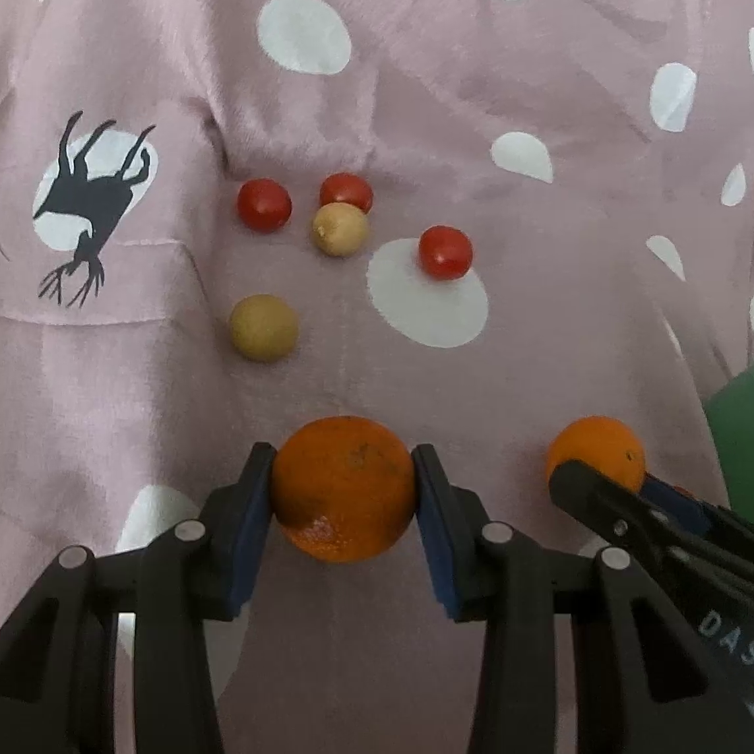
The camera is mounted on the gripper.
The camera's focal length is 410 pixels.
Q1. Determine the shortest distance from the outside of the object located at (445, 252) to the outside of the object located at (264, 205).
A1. 6.7 cm

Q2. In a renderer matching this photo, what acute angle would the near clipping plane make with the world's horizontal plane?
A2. 33 deg

